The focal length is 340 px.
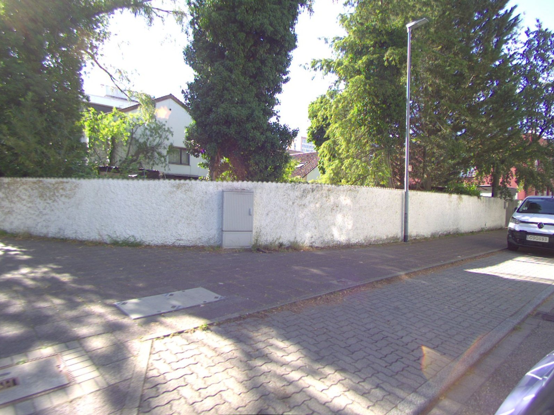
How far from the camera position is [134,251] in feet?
24.3

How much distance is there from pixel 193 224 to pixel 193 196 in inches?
26.5

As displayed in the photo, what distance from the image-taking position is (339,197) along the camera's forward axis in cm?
982

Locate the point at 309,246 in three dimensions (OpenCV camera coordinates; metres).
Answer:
(0.85, 0.98, 9.14)

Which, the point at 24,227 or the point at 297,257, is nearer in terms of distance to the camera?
the point at 297,257

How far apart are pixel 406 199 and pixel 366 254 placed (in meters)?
4.38

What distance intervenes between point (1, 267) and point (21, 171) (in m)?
6.37

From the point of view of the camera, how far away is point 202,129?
9182 mm

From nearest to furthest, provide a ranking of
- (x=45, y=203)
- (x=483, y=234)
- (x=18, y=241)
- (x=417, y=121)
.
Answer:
(x=18, y=241) < (x=45, y=203) < (x=483, y=234) < (x=417, y=121)

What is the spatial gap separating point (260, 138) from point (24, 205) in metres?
6.61

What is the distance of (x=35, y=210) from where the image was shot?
8.86 meters

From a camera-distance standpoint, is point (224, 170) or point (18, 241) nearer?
point (18, 241)

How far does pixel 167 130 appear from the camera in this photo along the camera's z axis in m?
22.3

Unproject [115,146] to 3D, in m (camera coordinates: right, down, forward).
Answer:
(-10.44, -3.80, 21.70)

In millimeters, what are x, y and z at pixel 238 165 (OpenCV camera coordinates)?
(-1252, -1292, 10980)

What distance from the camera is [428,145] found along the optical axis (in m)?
17.7

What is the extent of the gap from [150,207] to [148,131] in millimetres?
16776

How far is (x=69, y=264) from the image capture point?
6.05 meters

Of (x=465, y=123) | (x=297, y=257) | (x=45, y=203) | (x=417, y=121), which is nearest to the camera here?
(x=297, y=257)

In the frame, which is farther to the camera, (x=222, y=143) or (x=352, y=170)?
(x=352, y=170)

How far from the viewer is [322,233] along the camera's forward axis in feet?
31.3

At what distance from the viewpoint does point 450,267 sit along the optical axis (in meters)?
8.00

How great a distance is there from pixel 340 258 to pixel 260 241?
2174mm
